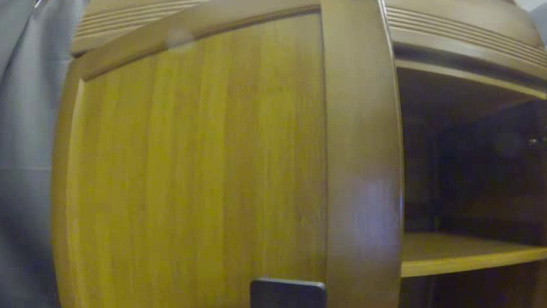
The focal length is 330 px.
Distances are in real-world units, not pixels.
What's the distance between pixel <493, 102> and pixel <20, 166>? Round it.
1.14 m
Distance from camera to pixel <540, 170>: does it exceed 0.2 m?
Yep.
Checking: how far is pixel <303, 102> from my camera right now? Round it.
About 0.16 m from the camera.
